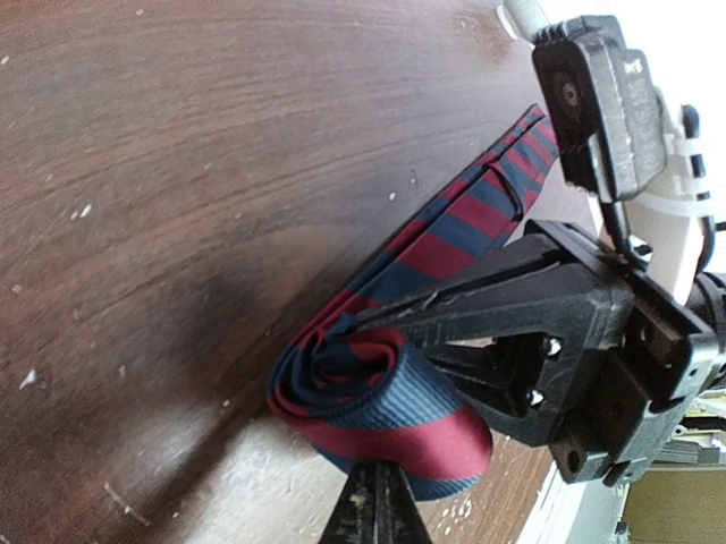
How far away does pixel x=668, y=147 sit from the point where this was shot (inches)? No need to be exact.
3 inches
Would you say pixel x=435, y=355 or pixel x=148, y=252 is farther from the camera?
pixel x=435, y=355
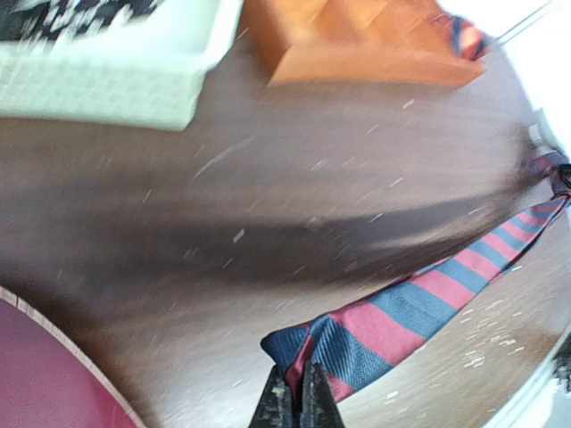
How far away does pixel x=416, y=217 sit from the point where this was shot (inches)? No need to be exact.
11 inches
Would you say pixel x=182, y=398 or pixel x=218, y=142 is farther from the camera?
pixel x=218, y=142
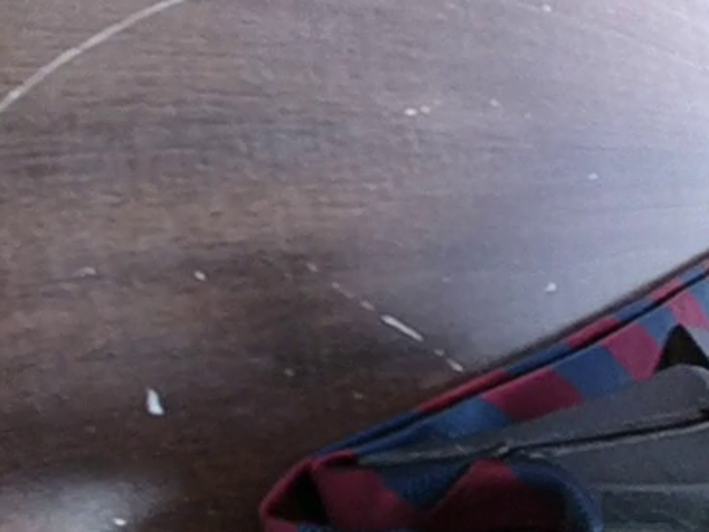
How far away does pixel x=78, y=211 sit from the point where this was shot (inches)? No need to be exact.
4 inches
Would you say pixel x=444, y=53 or pixel x=656, y=336 is farther from the camera?
pixel x=656, y=336
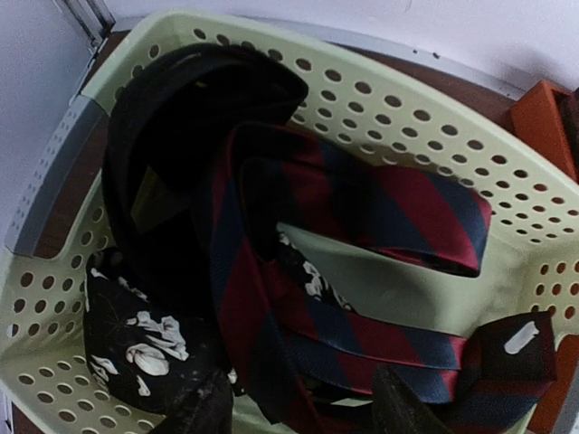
How far away does pixel x=377, y=50 sit from the point where this was shot (inches)? No need to be exact.
9 inches
Would you say pixel x=450, y=195 or pixel x=409, y=83 is farther from the camera?
pixel x=450, y=195
